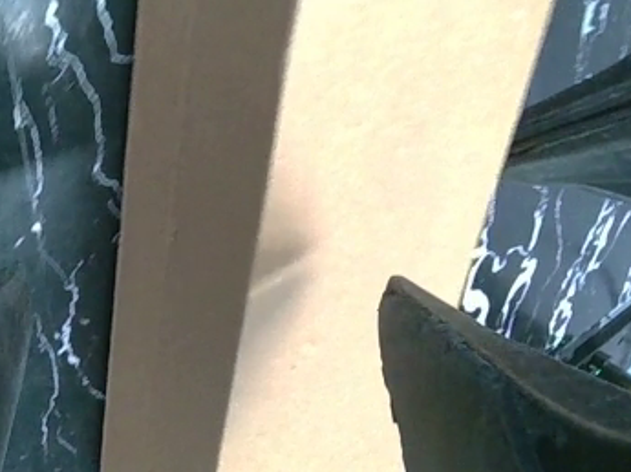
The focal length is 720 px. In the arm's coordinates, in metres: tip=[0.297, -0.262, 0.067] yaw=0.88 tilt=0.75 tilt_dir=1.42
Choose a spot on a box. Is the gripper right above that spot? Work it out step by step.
Box: pixel (335, 57)
Spot straight below the gripper: (84, 199)
Error right in the image: about 0.028 m
Error up in the image: about 0.046 m
Image right, in the arm's axes = (cos(yaw), sin(yaw)) = (cos(0.88), sin(0.88)) = (0.637, 0.771)
Image up, in the arm's axes = (-sin(yaw), cos(yaw)) = (-0.771, 0.637)
Move = error right * image right + error up * image up = 0.028 * (0.637, 0.771) + 0.046 * (-0.771, 0.637) = (-0.018, 0.051) m
Target = tip + move = (0.297, -0.262) + (-0.018, 0.051) = (0.279, -0.211) m
Distance to move = sqrt((-0.018)^2 + 0.051^2) = 0.054 m
Lined up (within 0.02 m)? 0.054 >= 0.02, so no
